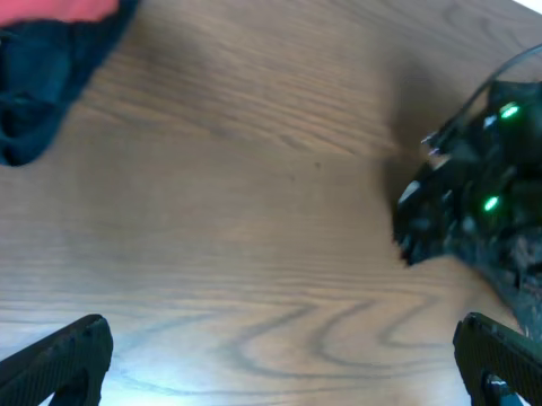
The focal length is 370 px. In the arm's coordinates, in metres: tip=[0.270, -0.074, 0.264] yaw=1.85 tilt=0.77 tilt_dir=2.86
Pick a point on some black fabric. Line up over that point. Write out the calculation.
Black fabric: at (5, 74)
Where the gripper would land: (145, 284)
Error right in the picture ~ -0.112 m
Error up in the picture ~ 0.147 m
Picture right, in the arm's axes = (cos(yaw), sin(yaw)) = (cos(1.85), sin(1.85)) = (-0.276, 0.961)
Picture up, in the arm's axes = (-sin(yaw), cos(yaw)) = (-0.961, -0.276)
Move = error right * picture right + error up * picture up = -0.112 * (-0.276, 0.961) + 0.147 * (-0.961, -0.276) = (-0.110, -0.148) m
Goal = tip + move = (0.270, -0.074) + (-0.110, -0.148) = (0.160, -0.222) m
Length of the move = sqrt((-0.110)**2 + (-0.148)**2) = 0.184 m
Lined up before the move (within 0.02 m)? 0.184 >= 0.02, so no
